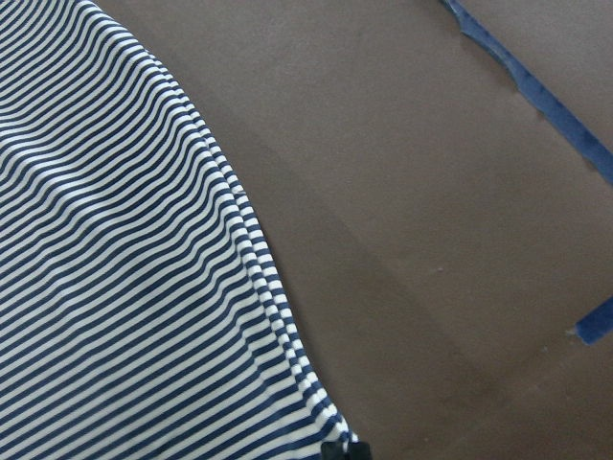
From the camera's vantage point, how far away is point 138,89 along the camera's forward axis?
23.7 cm

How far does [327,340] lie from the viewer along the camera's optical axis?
0.204 meters

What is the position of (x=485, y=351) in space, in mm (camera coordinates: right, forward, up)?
(77, 191, -53)

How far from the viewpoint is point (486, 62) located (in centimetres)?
21.8

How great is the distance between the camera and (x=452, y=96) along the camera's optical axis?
0.218 metres

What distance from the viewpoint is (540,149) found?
0.205 metres

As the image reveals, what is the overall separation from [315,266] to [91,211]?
0.391ft

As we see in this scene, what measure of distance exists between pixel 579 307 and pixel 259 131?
0.559 ft

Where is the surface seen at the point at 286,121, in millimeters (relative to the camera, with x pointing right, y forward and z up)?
(-11, 231, 56)

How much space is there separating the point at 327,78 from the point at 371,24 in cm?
3.7

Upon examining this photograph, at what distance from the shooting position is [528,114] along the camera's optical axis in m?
0.209

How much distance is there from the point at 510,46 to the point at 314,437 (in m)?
0.202

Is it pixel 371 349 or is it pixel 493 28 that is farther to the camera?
pixel 493 28

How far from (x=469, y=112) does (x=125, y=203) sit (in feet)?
0.582

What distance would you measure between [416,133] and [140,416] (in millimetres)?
185

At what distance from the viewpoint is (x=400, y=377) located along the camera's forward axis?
0.195 metres

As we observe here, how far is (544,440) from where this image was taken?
18.0 centimetres

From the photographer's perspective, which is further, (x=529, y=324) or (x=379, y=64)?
(x=379, y=64)

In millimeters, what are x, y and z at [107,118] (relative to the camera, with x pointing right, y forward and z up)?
(-109, 242, 60)

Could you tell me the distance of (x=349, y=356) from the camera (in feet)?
0.658

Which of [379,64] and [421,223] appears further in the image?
[379,64]
